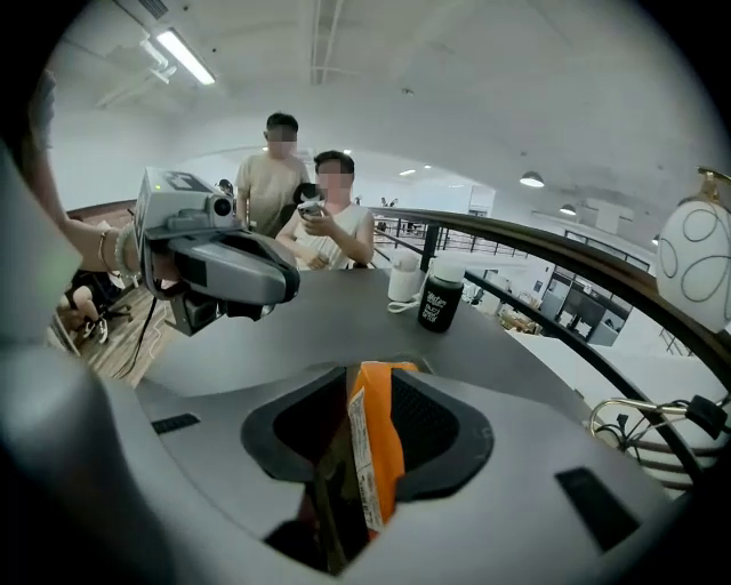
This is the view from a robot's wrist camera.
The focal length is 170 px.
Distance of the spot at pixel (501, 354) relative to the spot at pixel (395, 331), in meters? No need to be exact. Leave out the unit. 0.24
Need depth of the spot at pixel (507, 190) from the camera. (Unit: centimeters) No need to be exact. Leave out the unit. 383
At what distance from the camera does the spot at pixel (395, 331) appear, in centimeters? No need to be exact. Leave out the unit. 36
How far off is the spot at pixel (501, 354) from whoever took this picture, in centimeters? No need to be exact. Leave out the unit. 30
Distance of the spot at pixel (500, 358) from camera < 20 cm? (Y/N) N
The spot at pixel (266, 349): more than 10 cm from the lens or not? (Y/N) Y
